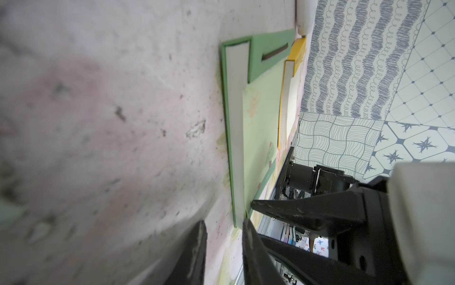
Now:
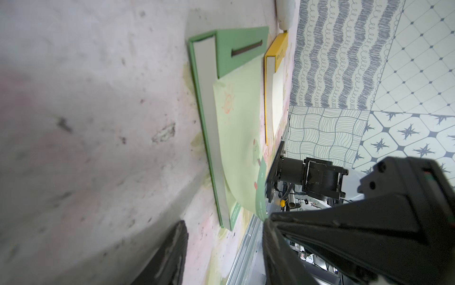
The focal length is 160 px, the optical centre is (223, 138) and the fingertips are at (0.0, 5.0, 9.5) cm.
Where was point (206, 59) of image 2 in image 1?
[238, 63]
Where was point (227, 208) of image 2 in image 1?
[241, 210]
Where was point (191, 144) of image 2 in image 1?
[217, 142]
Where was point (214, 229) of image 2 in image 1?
[228, 229]
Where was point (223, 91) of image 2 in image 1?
[250, 95]
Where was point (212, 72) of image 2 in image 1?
[243, 76]
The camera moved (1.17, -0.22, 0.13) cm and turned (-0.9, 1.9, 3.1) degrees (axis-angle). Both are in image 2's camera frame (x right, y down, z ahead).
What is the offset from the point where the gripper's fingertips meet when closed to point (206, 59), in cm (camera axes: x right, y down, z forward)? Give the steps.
Same point in image 1: (238, 63)
Lens distortion: small
Corrected for the turn = (238, 63) rotated by (0.9, -1.9, -3.1) degrees = (229, 60)
Shift in x = 229 - 206 = 23 px
Pixels from centre = 229 - 223 = 6 px
Depth = (focal length * move right - pixels from centre * move ahead) / shift = (160 * 1.17 - 6 * 0.13) / 23 = (187.2 - 0.78) / 23 = 186.42 / 23 = 8.1 cm
Right of the camera: about -0.9 cm
Down from the camera: about -3.8 cm
Offset = (right, down, depth) - fingertips = (-0.9, -3.8, 8.1) - (0.0, 5.0, 9.5) = (-0.9, -8.8, -1.4) cm
If I closed now, would that point be between the fingertips? no
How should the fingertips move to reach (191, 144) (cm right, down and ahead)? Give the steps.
Same point in image 1: (217, 142)
Lens distortion: small
Corrected for the turn = (217, 142) rotated by (0.9, -1.9, -3.1) degrees = (212, 140)
Shift in x = 212 - 191 = 21 px
Pixels from centre = 212 - 223 = -11 px
Depth = (focal length * move right - pixels from centre * move ahead) / shift = (160 * 1.17 - (-11) * 0.13) / 21 = (187.2 - (-1.43)) / 21 = 188.63 / 21 = 9.0 cm
Right of the camera = (x - centre x) * depth / focal length = (191 - 223) * 9.0 / 160 = -1.8 cm
Down from the camera = (y - centre y) * depth / focal length = (144 - 138) * 9.0 / 160 = 0.3 cm
Offset = (right, down, depth) - fingertips = (-1.8, 0.3, 9.0) - (0.0, 5.0, 9.5) = (-1.8, -4.7, -0.5) cm
If I closed now, would that point be between the fingertips? no
